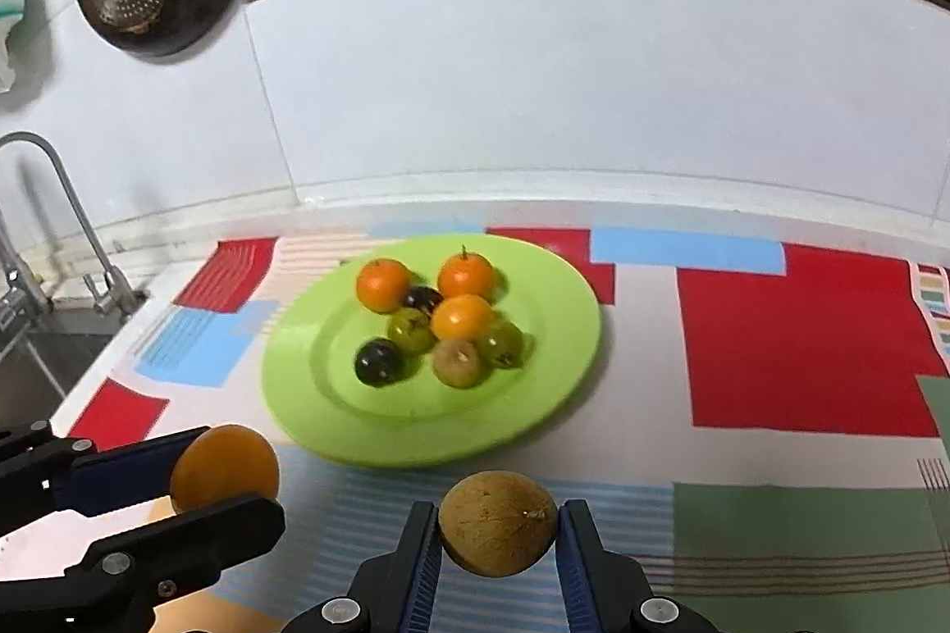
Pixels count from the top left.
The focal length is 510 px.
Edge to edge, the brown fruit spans 27 mm.
